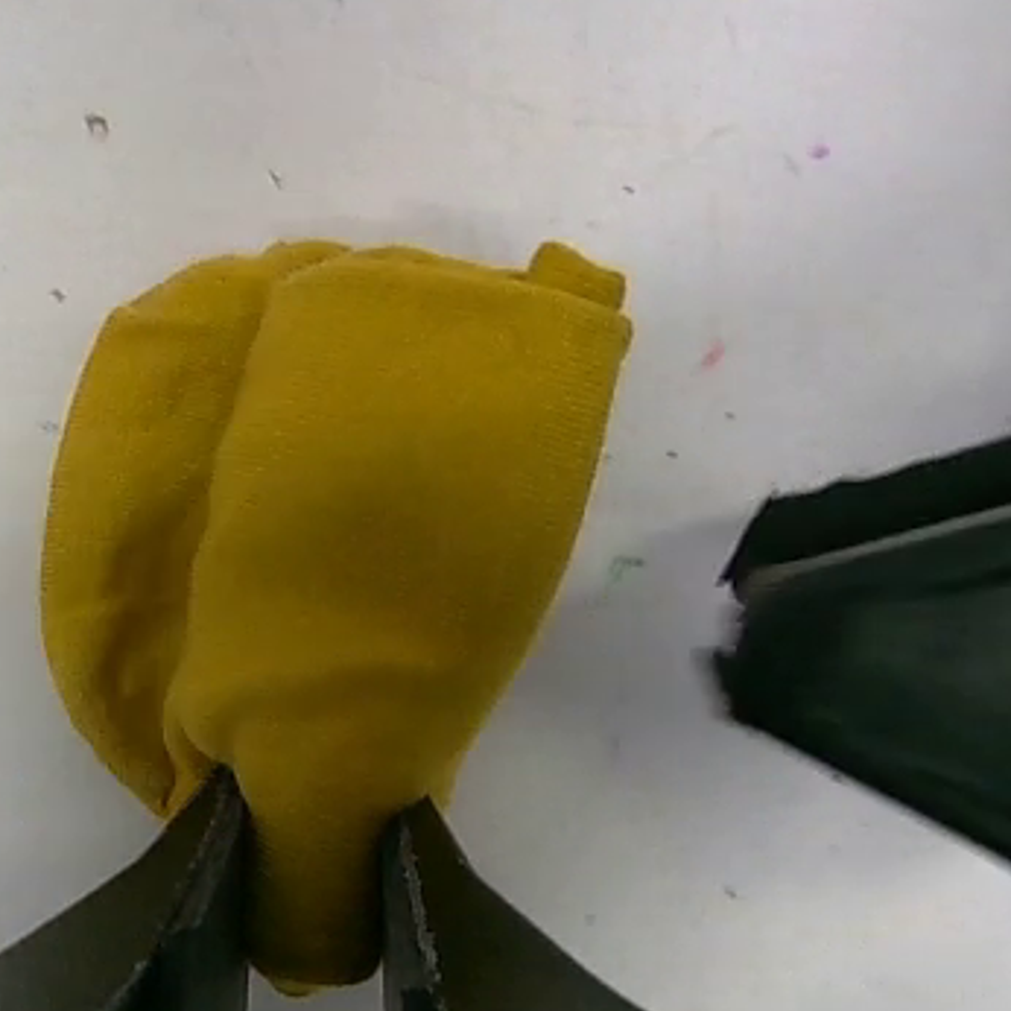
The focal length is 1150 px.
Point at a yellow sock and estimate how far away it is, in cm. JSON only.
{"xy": [331, 515], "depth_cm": 12.9}
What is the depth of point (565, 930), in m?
0.193
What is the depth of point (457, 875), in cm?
10.9
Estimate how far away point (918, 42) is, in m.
0.201
